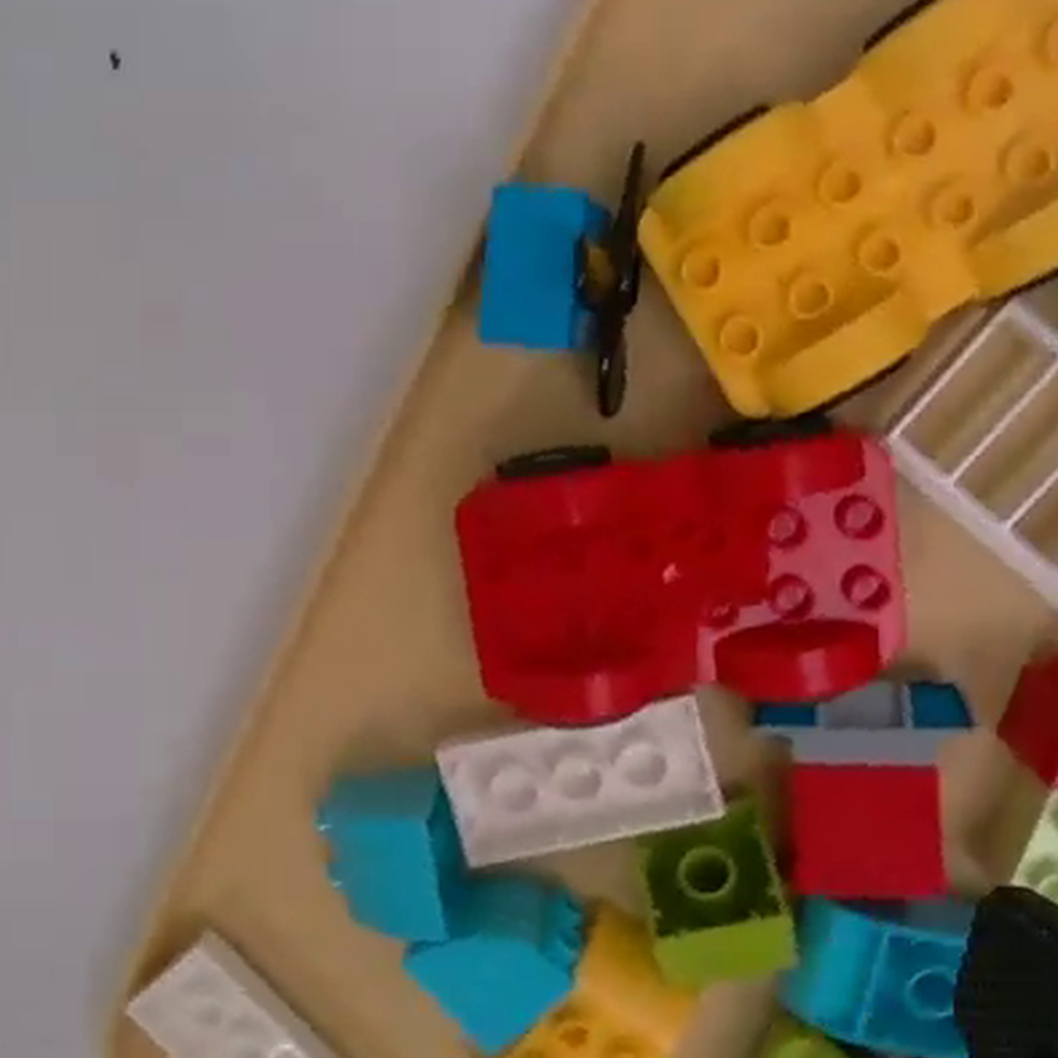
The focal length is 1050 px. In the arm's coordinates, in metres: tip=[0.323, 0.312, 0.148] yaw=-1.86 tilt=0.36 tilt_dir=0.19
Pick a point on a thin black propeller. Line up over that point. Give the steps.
Thin black propeller: at (620, 285)
Going straight down, the gripper lands at: (574, 633)
Offset right in the picture ~ 0.009 m
Offset up in the picture ~ 0.077 m
Picture right, in the arm's axes = (cos(yaw), sin(yaw)) = (cos(-1.86), sin(-1.86)) = (-0.285, -0.958)
Picture up, in the arm's axes = (-sin(yaw), cos(yaw)) = (0.958, -0.285)
Move = offset right * picture right + offset up * picture up = 0.009 * (-0.285, -0.958) + 0.077 * (0.958, -0.285) = (0.071, -0.031) m
Goal = tip + move = (0.323, 0.312) + (0.071, -0.031) = (0.394, 0.281) m
Length of the move = sqrt(0.071**2 + (-0.031)**2) = 0.077 m
Lined up before the move (within 0.02 m)? 0.077 >= 0.02, so no
